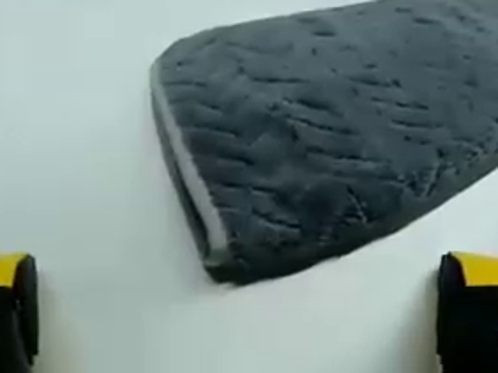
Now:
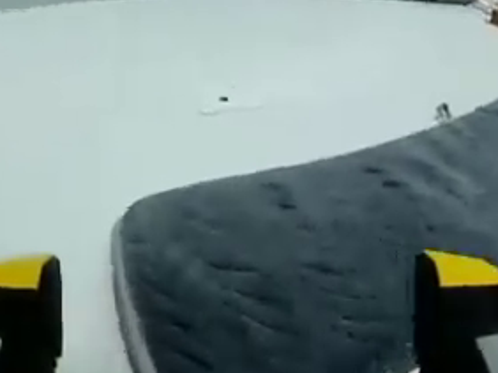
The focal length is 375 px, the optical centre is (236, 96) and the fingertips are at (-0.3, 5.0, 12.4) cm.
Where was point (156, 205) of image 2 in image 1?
[194, 40]
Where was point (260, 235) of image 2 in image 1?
[302, 56]
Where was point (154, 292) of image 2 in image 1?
[197, 105]
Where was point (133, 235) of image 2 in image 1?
[172, 62]
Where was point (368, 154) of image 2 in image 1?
[398, 1]
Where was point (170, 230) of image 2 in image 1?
[210, 55]
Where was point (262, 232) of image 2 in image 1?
[303, 53]
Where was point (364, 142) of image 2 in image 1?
out of view
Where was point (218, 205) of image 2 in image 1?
[257, 36]
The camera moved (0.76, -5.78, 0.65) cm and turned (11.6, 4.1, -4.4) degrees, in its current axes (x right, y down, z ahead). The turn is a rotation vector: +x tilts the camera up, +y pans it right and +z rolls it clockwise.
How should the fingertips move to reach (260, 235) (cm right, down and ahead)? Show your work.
In image 1: (302, 56)
Lens distortion: too large to triangulate
Depth ≈ 20.4 cm
Right of the camera ≈ 1.4 cm
Down from the camera ≈ 8.0 cm
Offset = (right, down, depth) − fingertips = (1.4, 8.0, 20.4) − (-0.3, 5.0, 12.4) = (1.7, 3.0, 8.0) cm
Between the fingers? no
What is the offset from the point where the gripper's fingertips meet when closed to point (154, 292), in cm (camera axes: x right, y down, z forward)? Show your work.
In image 1: (197, 105)
Lens distortion: too large to triangulate
Depth ≈ 16.2 cm
Right of the camera ≈ -4.0 cm
Down from the camera ≈ 9.5 cm
Offset = (right, down, depth) − fingertips = (-4.0, 9.5, 16.2) − (-0.3, 5.0, 12.4) = (-3.7, 4.5, 3.8) cm
Between the fingers? no
